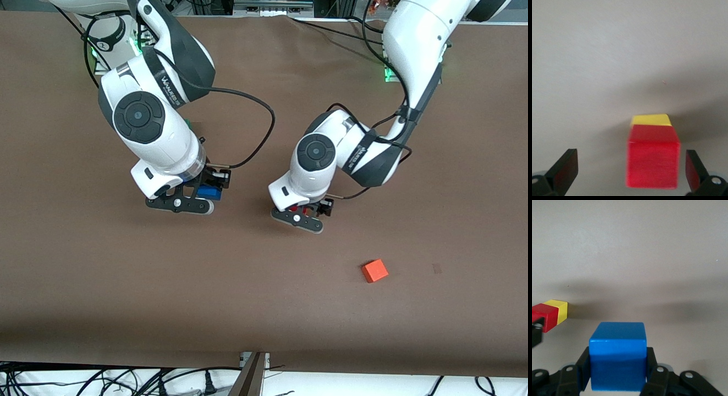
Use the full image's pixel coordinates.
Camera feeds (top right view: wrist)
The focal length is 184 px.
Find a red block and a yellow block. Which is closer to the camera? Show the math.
Red block: at (652, 160), depth: about 16.8 cm
Yellow block: at (651, 119), depth: about 24.6 cm
Compare the depths: 16.8 < 24.6
Closer to the camera: red block
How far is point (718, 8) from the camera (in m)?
0.251
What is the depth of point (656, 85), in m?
0.265
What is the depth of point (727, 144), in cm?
27.5
